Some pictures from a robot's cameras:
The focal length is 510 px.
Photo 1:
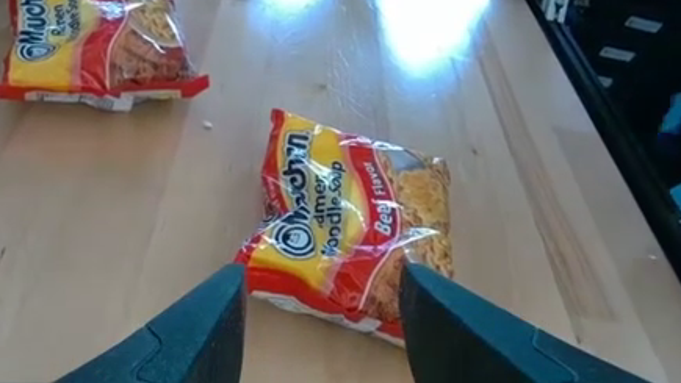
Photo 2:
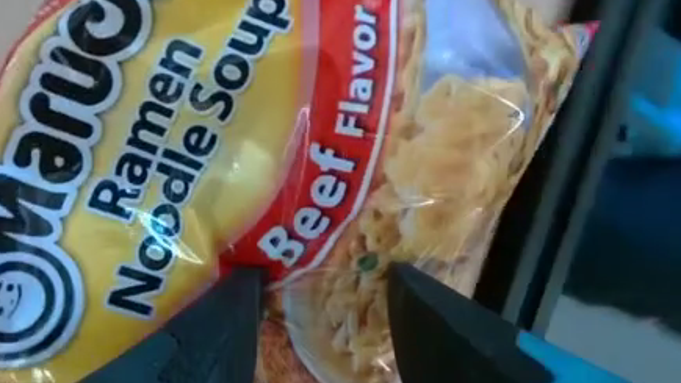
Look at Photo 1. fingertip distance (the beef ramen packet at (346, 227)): 146 millimetres
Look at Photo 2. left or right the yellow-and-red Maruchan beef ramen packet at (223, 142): left
